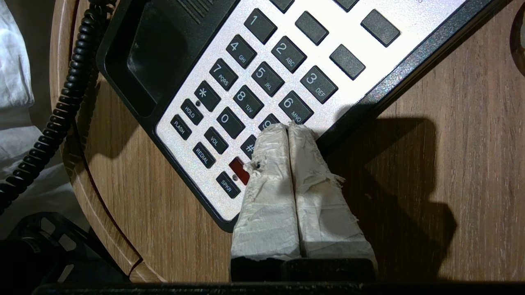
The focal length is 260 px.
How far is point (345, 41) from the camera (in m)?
0.107
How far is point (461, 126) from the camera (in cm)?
13.5
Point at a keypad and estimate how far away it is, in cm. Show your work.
Position in the image: (245, 97)
Edges: (238, 91), (257, 112)
Apparent size = √((257 - 238)² + (112 - 91)²) = 28 px
Actual size ≈ 1.4 cm
Distance from the camera = focal length · actual size / apparent size = 260 · 1.4 / 28 = 13.0 cm
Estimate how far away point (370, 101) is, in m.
0.107
